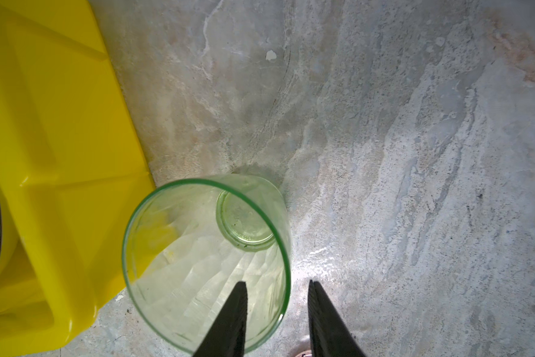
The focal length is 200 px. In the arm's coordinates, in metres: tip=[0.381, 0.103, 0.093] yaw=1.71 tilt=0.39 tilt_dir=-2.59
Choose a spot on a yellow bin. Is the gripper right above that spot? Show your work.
Yellow bin: pixel (57, 139)
Where the gripper would land: (290, 225)
Gap right in the image: about -0.121 m
Gap up in the image: about 0.067 m
Image right, in the arm's axes = (cos(yaw), sin(yaw)) = (cos(1.71), sin(1.71)) = (-0.139, 0.990)
Image up, in the arm's axes = (-sin(yaw), cos(yaw)) = (-0.990, -0.139)
Move = gap right * image right + gap up * image up = -0.121 * (-0.139, 0.990) + 0.067 * (-0.990, -0.139) = (-0.050, -0.129) m
New position = tip + move = (0.381, 0.103) + (-0.050, -0.129) = (0.331, -0.026) m
Length of the move = sqrt((-0.050)^2 + (-0.129)^2) = 0.138 m
Lined up (within 0.02 m)? 0.138 >= 0.02, so no
